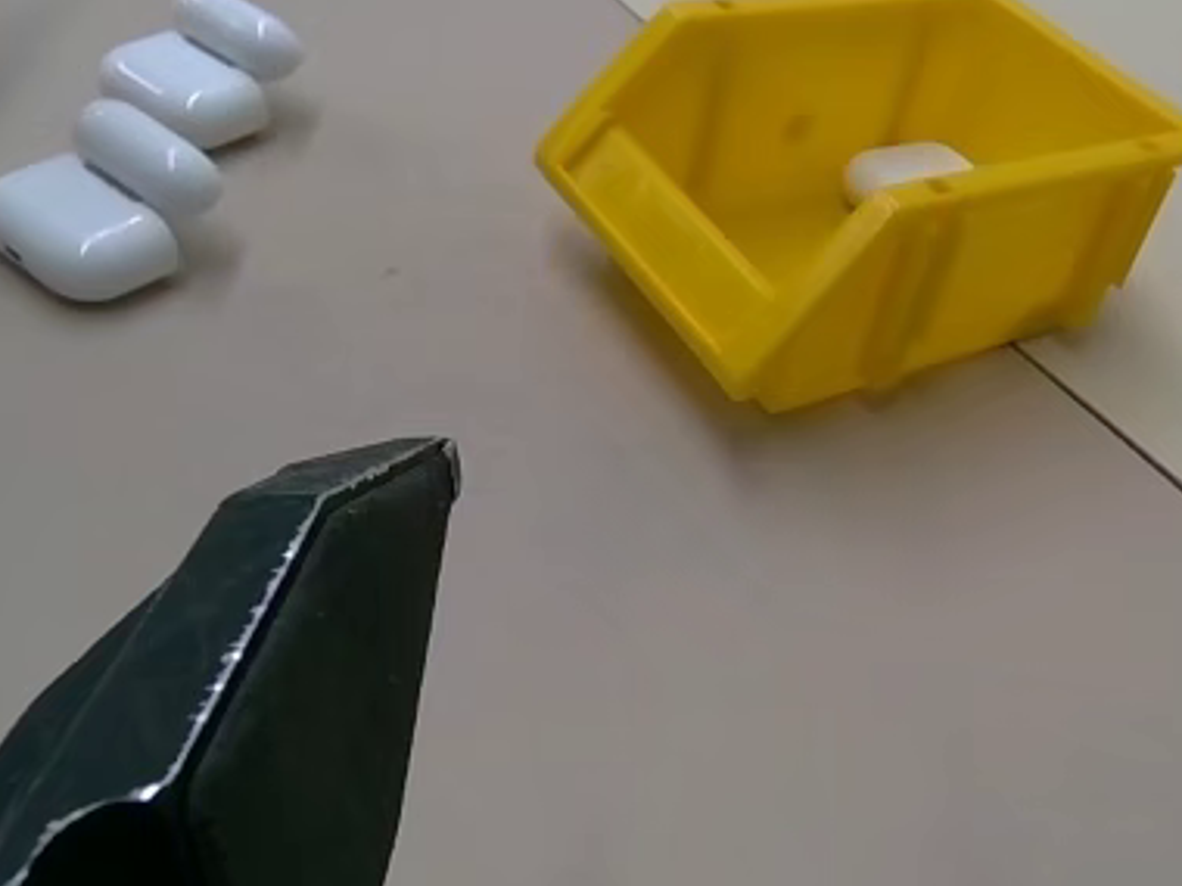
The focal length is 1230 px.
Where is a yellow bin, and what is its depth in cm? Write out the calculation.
Position in the image: (701, 156)
Opposite edges: (692, 0), (1043, 331)
Size in the image = √((1043 − 692)² + (331 − 0)²) = 482 px
Actual size ≈ 14.5 cm
Depth = focal length × actual size / size in the image = 1230 × 14.5 / 482 = 37.0 cm
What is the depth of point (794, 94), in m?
0.398
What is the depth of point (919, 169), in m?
0.419
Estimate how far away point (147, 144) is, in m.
0.320
